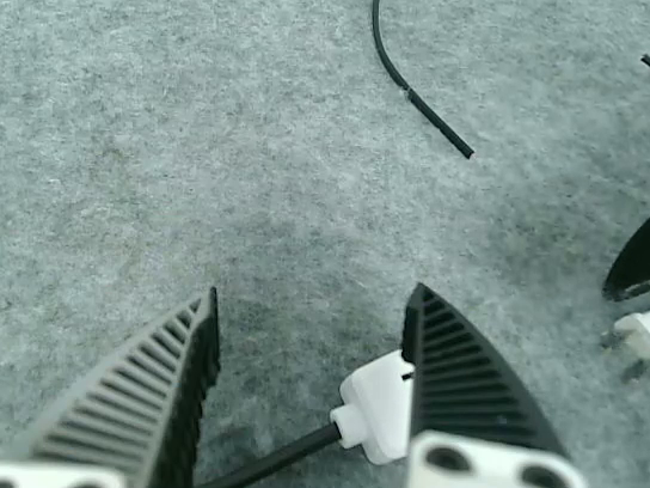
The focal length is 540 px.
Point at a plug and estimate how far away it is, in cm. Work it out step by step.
Location: (371, 418)
Endpoints: (367, 458), (373, 361)
Size in the image = √((373 − 367)² + (458 − 361)²) = 97 px
Actual size ≈ 3.0 cm
Depth = focal length × actual size ÷ size in the image = 540 × 3.0 ÷ 97 = 16.7 cm
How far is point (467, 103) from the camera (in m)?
0.284
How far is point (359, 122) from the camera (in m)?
0.264
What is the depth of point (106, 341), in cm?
18.7
